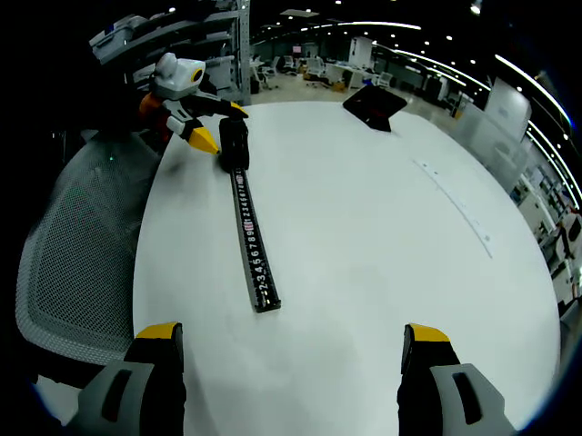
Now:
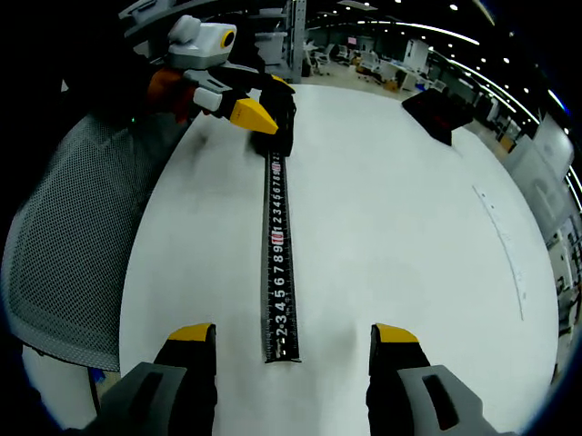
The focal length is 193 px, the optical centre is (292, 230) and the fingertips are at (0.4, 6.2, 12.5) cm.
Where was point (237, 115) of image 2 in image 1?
[193, 141]
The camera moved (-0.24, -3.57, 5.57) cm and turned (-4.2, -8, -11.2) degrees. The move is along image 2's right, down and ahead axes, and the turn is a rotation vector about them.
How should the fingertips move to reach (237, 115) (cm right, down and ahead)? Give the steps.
Match in image 1: (193, 141)
Lens distortion: too large to triangulate
Estimated depth ≈ 15.0 cm
Right of the camera ≈ -5.1 cm
Down from the camera ≈ -10.6 cm
Offset = (right, down, depth) − fingertips = (-5.1, -10.6, 15.0) − (0.4, 6.2, 12.5) = (-5.5, -16.8, 2.5) cm
Between the fingers? no
